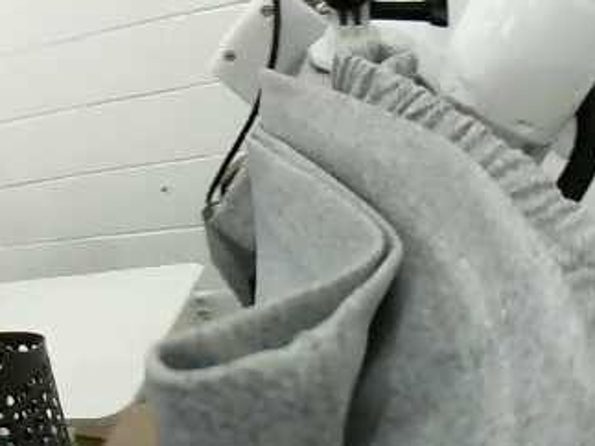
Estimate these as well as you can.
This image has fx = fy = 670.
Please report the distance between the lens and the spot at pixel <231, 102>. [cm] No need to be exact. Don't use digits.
one hundred eighty-two centimetres

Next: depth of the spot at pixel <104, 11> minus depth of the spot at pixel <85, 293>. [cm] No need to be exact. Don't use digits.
forty-three centimetres

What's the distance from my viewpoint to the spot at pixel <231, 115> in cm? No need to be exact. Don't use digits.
one hundred eighty-three centimetres

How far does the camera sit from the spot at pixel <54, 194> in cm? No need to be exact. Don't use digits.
one hundred ninety-two centimetres

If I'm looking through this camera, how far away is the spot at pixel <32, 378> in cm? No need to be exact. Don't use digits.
sixty-two centimetres

